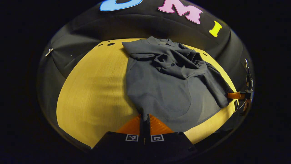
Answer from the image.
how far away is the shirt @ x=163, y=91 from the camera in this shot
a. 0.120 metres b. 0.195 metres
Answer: b
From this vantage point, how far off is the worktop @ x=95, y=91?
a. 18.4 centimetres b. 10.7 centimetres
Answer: a
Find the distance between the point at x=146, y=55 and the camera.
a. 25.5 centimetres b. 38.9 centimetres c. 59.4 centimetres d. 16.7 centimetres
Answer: a
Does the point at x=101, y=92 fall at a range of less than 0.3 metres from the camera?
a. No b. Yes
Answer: b
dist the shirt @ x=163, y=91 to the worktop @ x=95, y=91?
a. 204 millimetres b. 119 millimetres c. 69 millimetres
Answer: a
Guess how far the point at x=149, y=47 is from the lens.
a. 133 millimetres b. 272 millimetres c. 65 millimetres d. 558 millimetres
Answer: b
